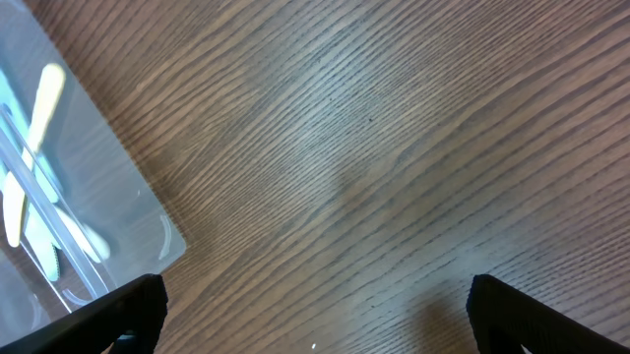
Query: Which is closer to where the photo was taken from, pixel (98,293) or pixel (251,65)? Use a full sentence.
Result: In this photo, of pixel (98,293) and pixel (251,65), the one closer to the camera is pixel (251,65).
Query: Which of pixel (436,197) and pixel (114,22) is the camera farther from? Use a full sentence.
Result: Out of pixel (436,197) and pixel (114,22), the one further from the camera is pixel (114,22).
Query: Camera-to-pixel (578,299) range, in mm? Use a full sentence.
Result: Pixel (578,299) is at a depth of 212 mm.
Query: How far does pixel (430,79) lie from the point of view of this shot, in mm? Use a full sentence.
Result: Pixel (430,79) appears at a camera distance of 213 mm.
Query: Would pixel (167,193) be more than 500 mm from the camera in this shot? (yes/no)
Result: no
